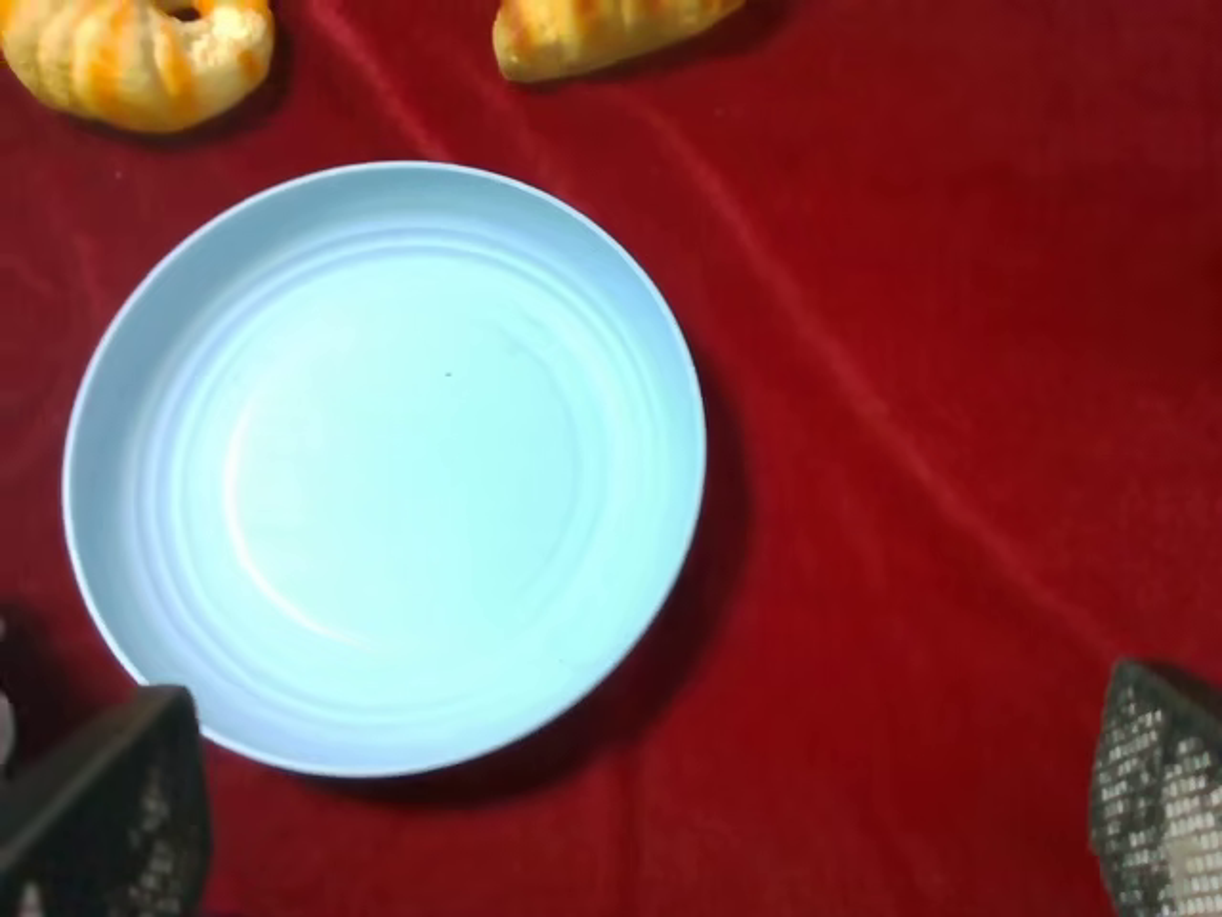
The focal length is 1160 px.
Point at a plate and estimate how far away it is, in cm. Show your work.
Location: (384, 469)
Opposite edges: (63, 469), (705, 469)
Size in the image = 705 - 63 = 642 px
Actual size: about 22.4 cm
Depth = focal length * actual size / size in the image = 1160 * 22.4 / 642 = 40.5 cm
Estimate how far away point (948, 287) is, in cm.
45.1
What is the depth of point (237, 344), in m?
0.45
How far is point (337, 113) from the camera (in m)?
0.49
